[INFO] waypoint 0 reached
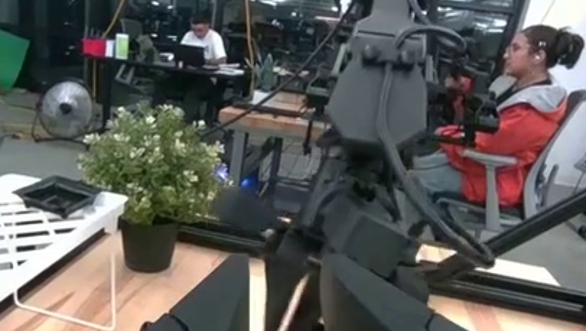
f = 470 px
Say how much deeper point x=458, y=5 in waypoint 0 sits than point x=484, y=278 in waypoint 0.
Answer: 353.6 cm
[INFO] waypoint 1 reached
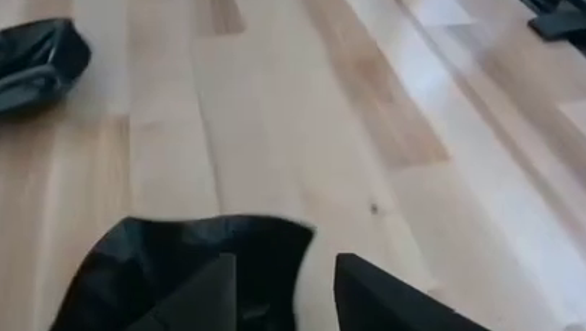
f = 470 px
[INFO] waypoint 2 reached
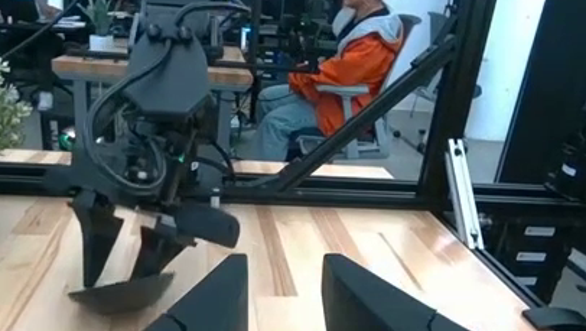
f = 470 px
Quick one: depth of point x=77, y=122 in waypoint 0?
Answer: 349.8 cm
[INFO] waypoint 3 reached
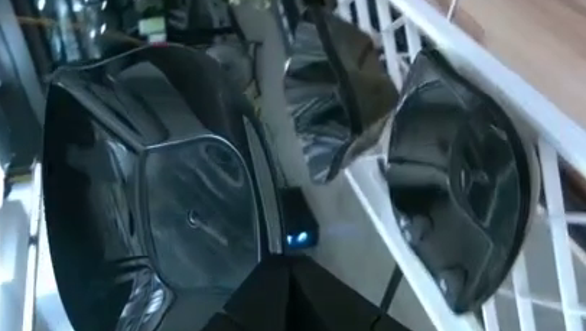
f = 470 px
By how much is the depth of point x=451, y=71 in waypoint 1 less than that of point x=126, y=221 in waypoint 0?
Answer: 22.6 cm
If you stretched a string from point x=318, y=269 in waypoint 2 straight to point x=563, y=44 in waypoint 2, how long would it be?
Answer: 233.3 cm
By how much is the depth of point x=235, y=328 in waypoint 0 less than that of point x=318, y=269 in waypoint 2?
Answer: 41.9 cm
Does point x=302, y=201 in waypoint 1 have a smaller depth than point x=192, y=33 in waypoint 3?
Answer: Yes
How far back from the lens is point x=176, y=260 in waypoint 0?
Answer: 63.8 cm
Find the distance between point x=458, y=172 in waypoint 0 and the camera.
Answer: 211.8 cm
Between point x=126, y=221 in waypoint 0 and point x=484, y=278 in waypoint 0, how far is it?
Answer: 50.6 cm
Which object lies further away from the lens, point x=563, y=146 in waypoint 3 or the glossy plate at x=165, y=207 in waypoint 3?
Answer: Point x=563, y=146 in waypoint 3
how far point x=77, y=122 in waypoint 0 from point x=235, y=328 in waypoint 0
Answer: 382.3 cm
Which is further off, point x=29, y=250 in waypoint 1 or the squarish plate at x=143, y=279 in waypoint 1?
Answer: Point x=29, y=250 in waypoint 1
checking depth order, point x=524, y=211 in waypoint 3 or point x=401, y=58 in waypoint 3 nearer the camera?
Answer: Point x=524, y=211 in waypoint 3
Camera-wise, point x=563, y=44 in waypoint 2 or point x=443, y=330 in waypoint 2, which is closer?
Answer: Point x=443, y=330 in waypoint 2
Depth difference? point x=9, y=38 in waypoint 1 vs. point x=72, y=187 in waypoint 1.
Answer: 3.8 cm
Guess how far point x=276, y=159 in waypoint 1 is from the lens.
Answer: 25.8 cm
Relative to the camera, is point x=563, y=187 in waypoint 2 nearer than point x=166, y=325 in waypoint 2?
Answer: No
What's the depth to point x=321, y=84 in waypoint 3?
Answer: 29.3 cm
